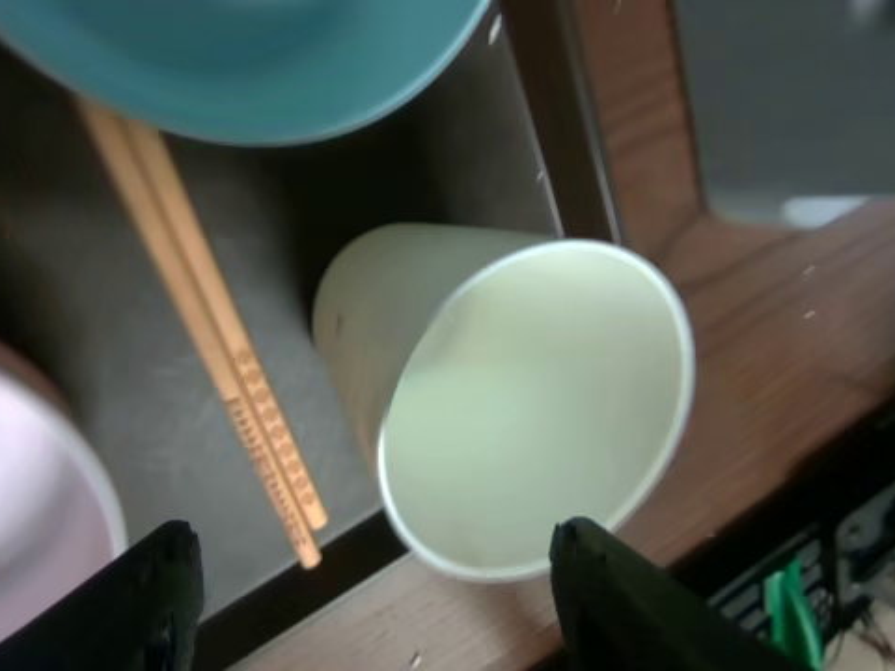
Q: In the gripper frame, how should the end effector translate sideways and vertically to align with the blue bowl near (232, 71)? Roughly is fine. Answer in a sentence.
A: In gripper coordinates, pointing the fingers straight at the blue bowl near (232, 71) calls for a shift of 3 cm left and 7 cm up.
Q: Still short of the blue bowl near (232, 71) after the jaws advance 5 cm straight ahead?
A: Yes
